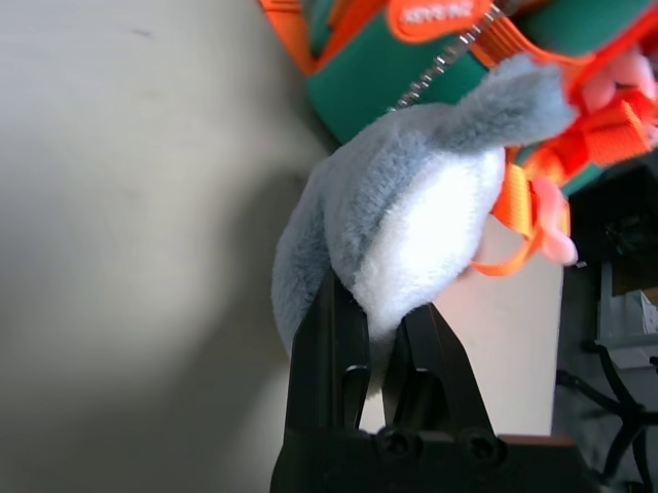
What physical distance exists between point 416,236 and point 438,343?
25mm

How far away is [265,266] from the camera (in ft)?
0.554

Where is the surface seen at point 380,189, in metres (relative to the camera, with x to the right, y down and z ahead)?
(0.012, -0.014, 0.095)

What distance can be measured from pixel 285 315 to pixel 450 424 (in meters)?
0.059

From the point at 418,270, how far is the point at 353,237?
0.69 inches

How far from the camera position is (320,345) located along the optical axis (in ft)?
0.285

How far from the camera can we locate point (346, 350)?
0.085m

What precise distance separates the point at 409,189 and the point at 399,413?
0.051m

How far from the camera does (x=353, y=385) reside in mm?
84

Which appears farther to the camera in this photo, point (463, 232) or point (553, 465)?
point (463, 232)

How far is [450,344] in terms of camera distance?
0.090 m

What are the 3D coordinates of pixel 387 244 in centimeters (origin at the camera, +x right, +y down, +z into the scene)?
(1.4, -0.1, 9.5)

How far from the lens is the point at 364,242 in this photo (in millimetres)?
98

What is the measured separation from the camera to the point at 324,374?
0.262 ft

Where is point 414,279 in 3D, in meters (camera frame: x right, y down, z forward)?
(0.020, 0.007, 0.096)

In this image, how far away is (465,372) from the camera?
84 millimetres

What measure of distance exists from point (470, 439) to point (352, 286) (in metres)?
0.045

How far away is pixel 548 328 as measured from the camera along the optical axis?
0.769ft
